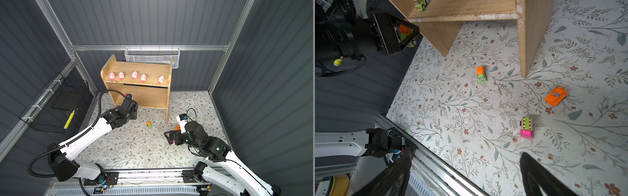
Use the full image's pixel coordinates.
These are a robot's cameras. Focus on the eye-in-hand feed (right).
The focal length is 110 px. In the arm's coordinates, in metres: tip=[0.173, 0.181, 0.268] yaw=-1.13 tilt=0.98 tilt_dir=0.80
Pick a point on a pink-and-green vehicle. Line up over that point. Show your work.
Pink-and-green vehicle: at (526, 127)
Going straight down, the gripper lands at: (508, 151)
Gap right in the image: about 0.057 m
Gap up in the image: about 0.051 m
Image right, in the arm's axes = (cos(yaw), sin(yaw)) = (cos(-1.13), sin(-1.13)) = (0.427, -0.904)
Image up, in the arm's axes = (-sin(yaw), cos(yaw)) = (0.904, 0.427)
Move = gap right * image right + gap up * image up = 0.057 * (0.427, -0.904) + 0.051 * (0.904, 0.427) = (0.070, -0.030) m
Goal = tip + move = (0.173, 0.181) + (0.070, -0.030) = (0.243, 0.151) m
Distance to move = sqrt(0.070^2 + (-0.030)^2) = 0.076 m
Lined up to begin with (within 0.02 m)? 0.076 >= 0.02, so no
